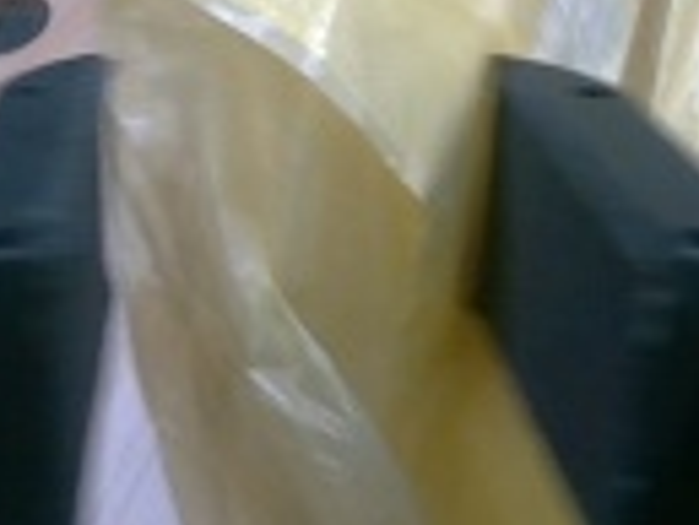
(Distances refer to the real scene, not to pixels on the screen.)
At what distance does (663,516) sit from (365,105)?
0.037 metres

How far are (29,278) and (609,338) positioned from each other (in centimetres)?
3.9

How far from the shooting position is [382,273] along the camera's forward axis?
9.9 centimetres

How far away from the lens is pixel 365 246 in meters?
0.098

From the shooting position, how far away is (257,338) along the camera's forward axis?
98 millimetres

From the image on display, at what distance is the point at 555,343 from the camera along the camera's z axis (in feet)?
0.302

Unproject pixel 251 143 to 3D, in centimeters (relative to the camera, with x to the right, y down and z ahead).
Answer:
(-0.8, -1.0, 9.5)

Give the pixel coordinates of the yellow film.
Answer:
(279,278)

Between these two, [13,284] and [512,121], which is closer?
[13,284]

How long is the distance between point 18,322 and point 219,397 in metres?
0.027

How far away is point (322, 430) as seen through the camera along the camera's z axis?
0.100m

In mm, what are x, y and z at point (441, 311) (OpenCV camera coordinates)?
(7, 4, 103)

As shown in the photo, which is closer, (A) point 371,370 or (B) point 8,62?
(A) point 371,370

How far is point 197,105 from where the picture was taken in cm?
9.5

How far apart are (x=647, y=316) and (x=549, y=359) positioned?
0.60 inches

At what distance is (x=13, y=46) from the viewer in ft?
1.670

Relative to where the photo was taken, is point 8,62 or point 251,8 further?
point 8,62

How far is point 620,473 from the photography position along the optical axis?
0.084 m
